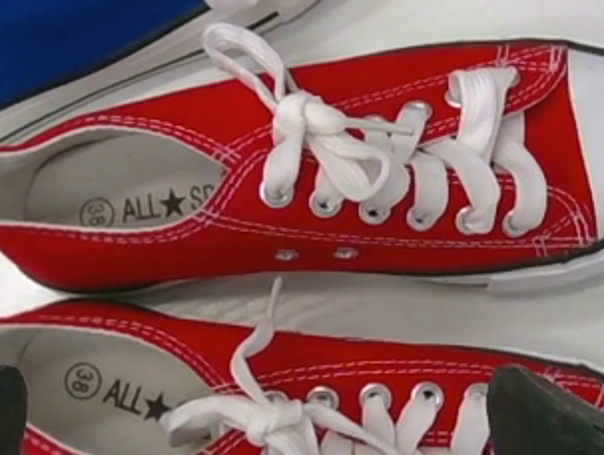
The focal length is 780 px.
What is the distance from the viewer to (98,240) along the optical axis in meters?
0.24

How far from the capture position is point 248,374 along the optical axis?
0.714 feet

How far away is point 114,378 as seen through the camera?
0.27 metres

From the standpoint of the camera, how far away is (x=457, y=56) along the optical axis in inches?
10.93

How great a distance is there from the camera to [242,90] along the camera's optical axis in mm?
262

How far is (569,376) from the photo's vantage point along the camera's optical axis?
0.24m

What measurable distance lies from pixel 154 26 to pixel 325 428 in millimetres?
157

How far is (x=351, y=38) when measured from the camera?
316 millimetres

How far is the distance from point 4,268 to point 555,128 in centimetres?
20.9

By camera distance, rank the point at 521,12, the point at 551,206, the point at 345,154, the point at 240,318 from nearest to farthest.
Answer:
the point at 345,154 < the point at 551,206 < the point at 240,318 < the point at 521,12

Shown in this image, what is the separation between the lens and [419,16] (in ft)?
1.04

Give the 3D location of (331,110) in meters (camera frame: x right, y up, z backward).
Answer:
(0.008, 0.034, -0.231)

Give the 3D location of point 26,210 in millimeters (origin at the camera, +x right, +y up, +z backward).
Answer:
(-102, 6, -286)

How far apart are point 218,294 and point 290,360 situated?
0.205 feet

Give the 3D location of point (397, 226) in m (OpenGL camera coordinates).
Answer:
(0.029, 0.000, -0.241)

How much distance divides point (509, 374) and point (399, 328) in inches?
5.76

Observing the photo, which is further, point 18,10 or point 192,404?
point 18,10

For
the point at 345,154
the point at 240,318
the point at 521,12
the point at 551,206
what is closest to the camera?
the point at 345,154

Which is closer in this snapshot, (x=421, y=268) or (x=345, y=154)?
(x=345, y=154)

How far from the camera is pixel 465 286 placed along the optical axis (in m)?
0.29

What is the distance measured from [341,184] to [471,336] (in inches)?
3.86

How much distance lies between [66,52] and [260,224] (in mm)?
106

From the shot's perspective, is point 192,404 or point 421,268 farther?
point 421,268
